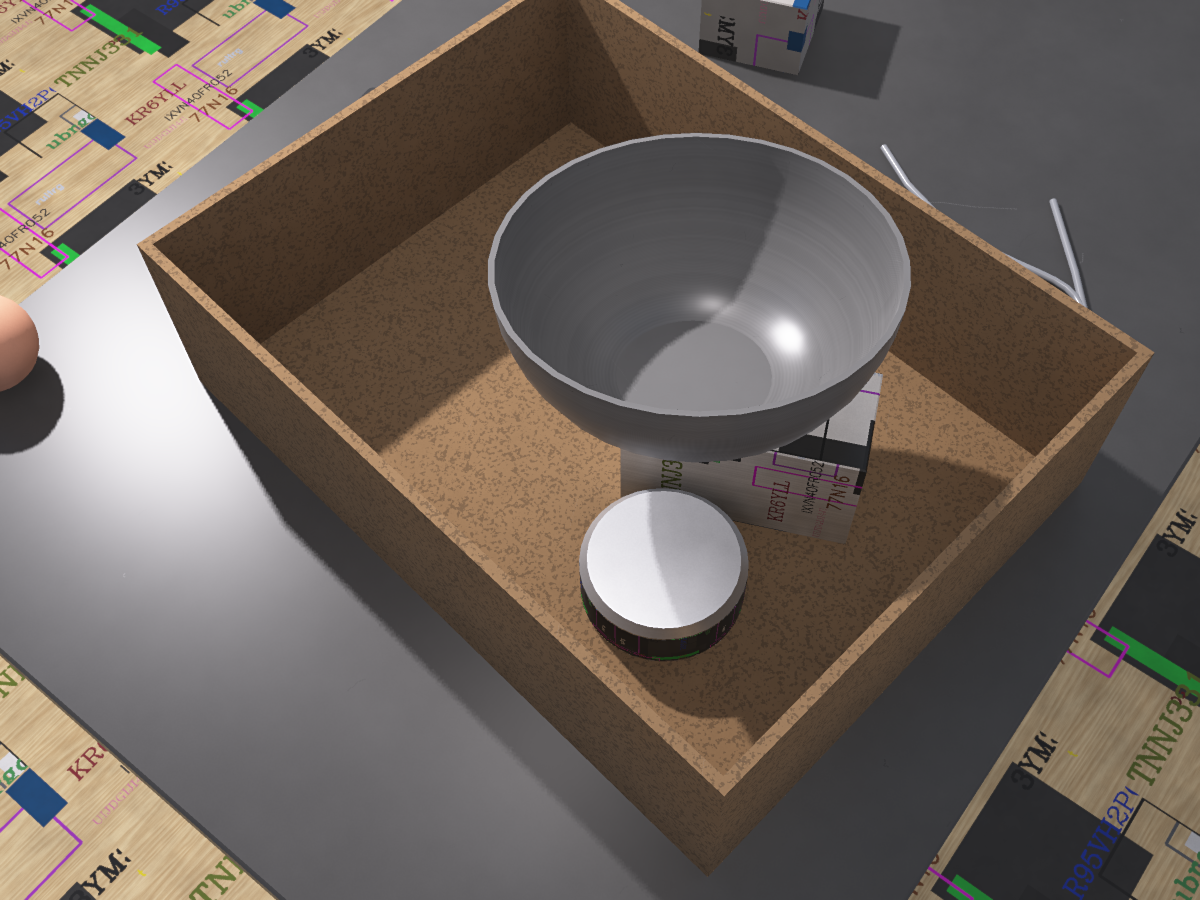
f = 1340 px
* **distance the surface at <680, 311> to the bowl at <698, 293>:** 14 mm.
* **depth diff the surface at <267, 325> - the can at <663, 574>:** 117 mm.
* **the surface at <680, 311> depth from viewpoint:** 697 mm.
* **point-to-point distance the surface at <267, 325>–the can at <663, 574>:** 287 mm.
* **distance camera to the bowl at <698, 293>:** 701 mm.
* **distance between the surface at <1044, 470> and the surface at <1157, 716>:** 1116 mm.
